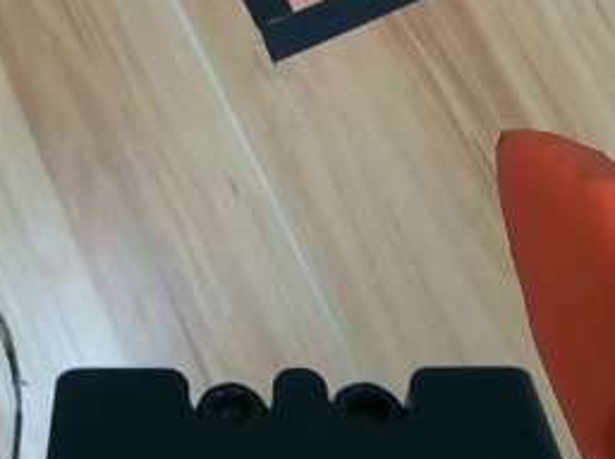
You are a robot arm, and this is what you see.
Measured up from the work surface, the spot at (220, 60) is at 0.000m.
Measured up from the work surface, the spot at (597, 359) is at 0.308m.
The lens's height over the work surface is 0.428m.
